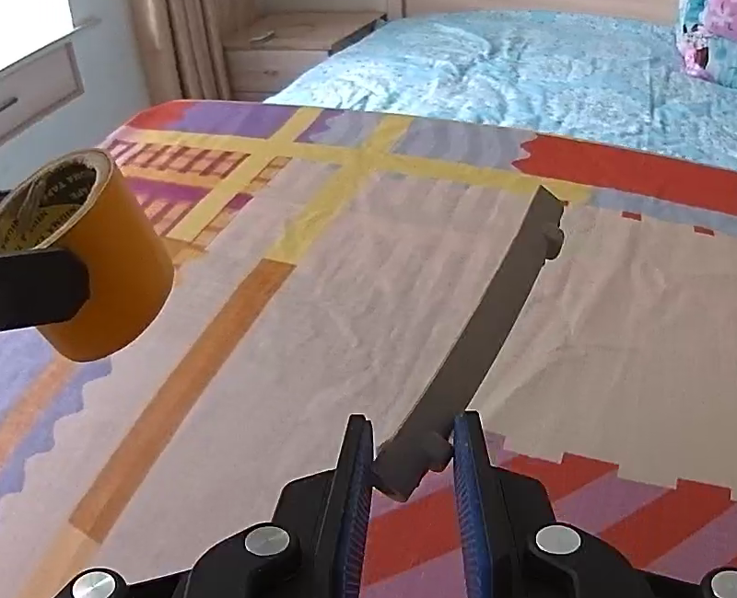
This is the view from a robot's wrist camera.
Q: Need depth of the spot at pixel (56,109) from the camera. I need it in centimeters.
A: That's 146 centimeters.
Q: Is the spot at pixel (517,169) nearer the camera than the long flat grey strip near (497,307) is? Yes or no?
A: no
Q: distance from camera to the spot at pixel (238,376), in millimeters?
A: Roughly 286 millimeters from the viewpoint.
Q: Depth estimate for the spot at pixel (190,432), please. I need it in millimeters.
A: I'd estimate 263 millimeters.
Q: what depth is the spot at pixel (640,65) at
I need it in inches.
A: 49 inches or so.
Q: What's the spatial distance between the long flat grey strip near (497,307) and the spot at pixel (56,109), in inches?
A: Around 69 inches.
